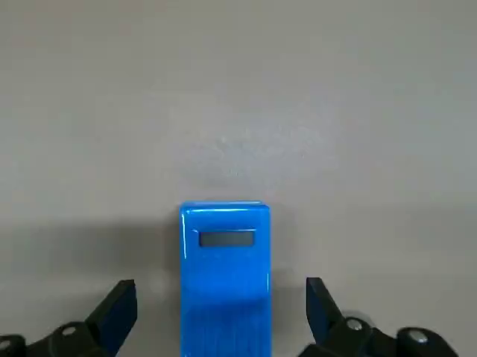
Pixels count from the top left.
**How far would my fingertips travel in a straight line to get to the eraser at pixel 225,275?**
About 0.4 centimetres straight-line.

